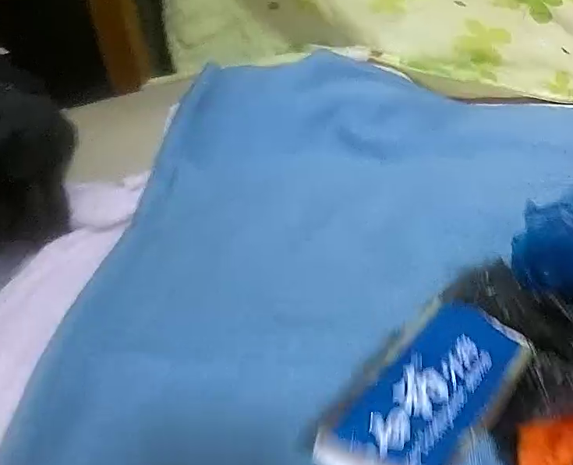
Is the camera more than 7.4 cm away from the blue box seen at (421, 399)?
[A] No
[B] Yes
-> [B] Yes
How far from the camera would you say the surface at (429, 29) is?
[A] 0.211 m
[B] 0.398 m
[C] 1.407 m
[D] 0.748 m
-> [D] 0.748 m
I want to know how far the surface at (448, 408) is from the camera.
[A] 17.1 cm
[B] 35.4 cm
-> [A] 17.1 cm
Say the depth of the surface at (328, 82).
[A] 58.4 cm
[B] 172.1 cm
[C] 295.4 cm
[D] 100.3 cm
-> [A] 58.4 cm
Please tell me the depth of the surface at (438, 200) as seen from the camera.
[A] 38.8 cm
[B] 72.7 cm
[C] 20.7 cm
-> [A] 38.8 cm
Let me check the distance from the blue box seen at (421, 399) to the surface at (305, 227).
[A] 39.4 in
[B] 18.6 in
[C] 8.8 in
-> [C] 8.8 in
